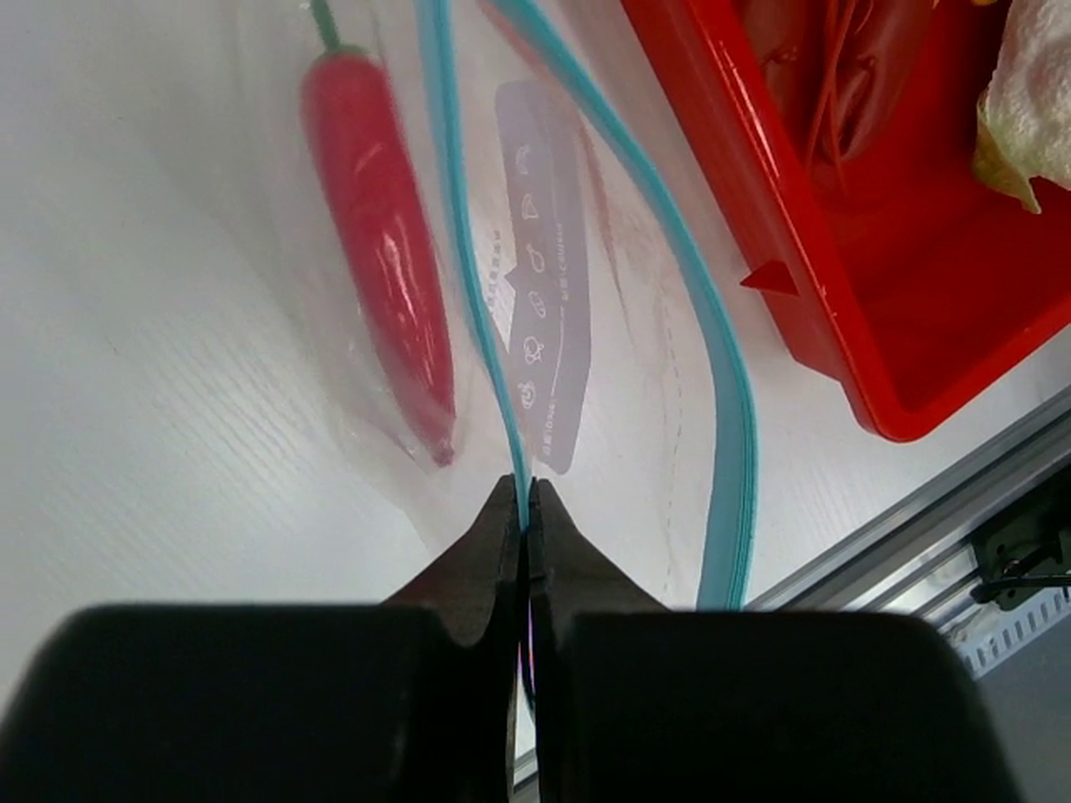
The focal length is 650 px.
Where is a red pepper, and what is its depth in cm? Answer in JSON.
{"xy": [347, 107], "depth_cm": 23.4}
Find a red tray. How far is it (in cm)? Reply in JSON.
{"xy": [909, 285], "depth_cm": 32.3}
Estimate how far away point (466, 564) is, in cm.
9.2
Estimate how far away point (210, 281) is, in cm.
25.1
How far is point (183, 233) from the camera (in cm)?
24.4
